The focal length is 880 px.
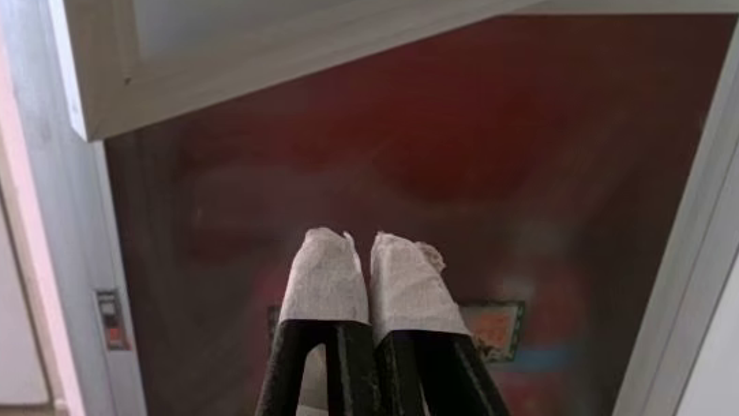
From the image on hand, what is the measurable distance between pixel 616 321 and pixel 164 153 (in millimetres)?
521

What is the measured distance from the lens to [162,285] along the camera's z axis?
0.906m

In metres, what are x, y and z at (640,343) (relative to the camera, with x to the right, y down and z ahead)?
(0.300, 0.153, 1.012)

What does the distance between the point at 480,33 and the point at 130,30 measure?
0.429 metres

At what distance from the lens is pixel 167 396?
997 mm

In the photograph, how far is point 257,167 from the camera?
33.01 inches

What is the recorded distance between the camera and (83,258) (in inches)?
34.52

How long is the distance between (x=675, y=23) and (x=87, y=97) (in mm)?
557

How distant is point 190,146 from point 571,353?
1.616 feet

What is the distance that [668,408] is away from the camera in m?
1.051

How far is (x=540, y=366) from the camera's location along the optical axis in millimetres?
1020

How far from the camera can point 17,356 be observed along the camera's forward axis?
123.0cm

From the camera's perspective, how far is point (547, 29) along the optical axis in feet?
2.582

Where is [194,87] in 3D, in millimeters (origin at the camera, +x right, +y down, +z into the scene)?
(-92, -61, 455)

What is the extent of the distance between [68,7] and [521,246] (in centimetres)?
61.6

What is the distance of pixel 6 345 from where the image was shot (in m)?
1.215

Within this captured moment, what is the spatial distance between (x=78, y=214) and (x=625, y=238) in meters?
0.549

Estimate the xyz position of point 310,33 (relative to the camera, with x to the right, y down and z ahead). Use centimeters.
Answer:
(-3.4, -9.3, 48.5)
